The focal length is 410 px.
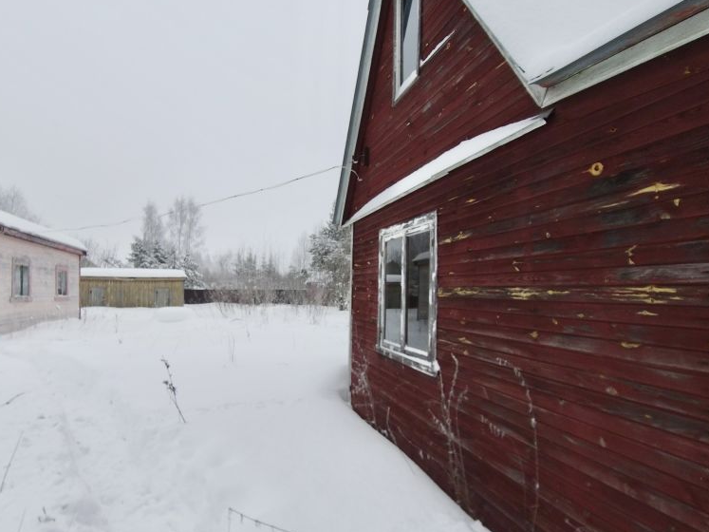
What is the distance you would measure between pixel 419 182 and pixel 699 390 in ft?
9.19

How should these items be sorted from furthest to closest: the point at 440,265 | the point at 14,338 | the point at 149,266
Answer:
the point at 149,266 → the point at 14,338 → the point at 440,265

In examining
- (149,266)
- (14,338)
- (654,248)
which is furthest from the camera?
(149,266)

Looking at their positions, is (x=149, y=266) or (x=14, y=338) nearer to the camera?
(x=14, y=338)

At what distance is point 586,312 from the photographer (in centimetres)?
254

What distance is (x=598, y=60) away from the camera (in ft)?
7.66

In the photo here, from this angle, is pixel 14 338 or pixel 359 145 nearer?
pixel 359 145

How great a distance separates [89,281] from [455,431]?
83.7 feet

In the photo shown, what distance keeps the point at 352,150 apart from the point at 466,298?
429 cm

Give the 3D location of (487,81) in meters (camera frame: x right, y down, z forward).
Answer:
(1.07, -1.53, 3.61)

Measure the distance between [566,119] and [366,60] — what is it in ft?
15.3

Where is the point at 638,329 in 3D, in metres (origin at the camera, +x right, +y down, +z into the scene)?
(1.40, 0.32, 2.25)

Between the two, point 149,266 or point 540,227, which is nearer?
point 540,227

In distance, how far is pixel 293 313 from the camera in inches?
726

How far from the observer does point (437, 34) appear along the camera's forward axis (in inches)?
178

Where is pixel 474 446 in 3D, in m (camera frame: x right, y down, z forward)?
(0.95, 1.50, 3.47)

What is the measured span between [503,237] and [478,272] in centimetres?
40

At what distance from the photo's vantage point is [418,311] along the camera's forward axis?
218 inches

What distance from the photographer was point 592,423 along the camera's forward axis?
2454mm

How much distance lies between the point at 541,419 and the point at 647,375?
0.80 m

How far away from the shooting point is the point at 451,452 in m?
3.79

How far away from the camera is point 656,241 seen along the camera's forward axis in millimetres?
2195

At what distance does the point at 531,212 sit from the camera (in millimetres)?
2995
